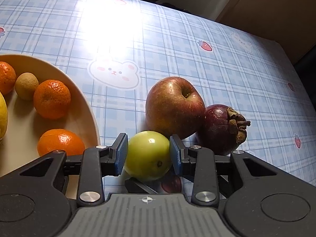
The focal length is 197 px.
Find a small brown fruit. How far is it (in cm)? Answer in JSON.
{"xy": [27, 86], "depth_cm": 16.6}
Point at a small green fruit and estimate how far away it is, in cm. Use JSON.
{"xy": [148, 157], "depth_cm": 14.5}
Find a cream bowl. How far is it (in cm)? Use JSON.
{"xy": [84, 110], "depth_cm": 17.8}
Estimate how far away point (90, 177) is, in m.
0.07
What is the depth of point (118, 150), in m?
0.11
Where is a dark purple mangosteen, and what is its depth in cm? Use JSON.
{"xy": [222, 128], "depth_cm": 19.0}
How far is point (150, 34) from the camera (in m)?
0.31
